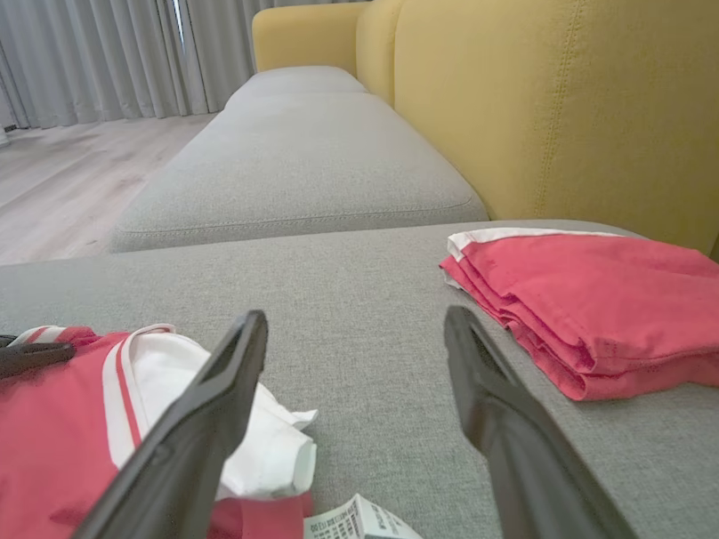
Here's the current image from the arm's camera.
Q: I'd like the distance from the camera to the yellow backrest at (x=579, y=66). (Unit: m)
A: 0.512 m
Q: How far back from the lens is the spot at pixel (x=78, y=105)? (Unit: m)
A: 3.368 m
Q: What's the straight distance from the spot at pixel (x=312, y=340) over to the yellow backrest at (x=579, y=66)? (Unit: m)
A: 0.461 m
